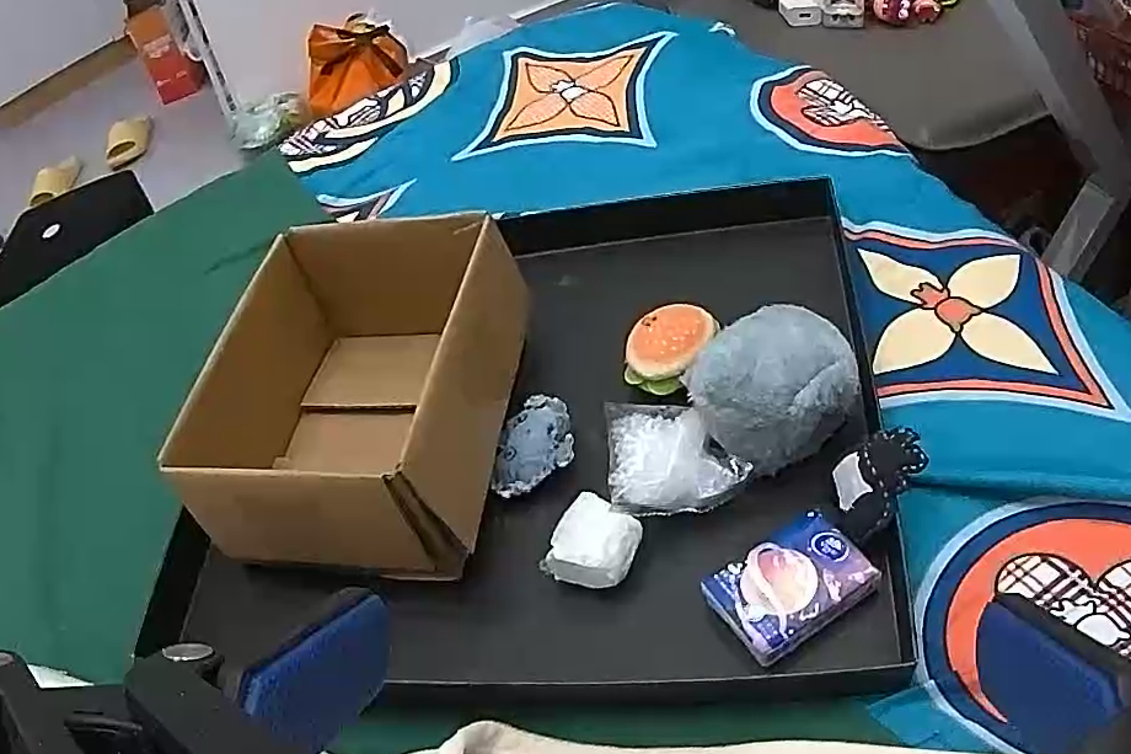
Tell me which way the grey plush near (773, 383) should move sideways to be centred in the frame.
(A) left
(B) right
(A)
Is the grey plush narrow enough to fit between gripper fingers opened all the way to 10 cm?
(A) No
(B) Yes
(B)
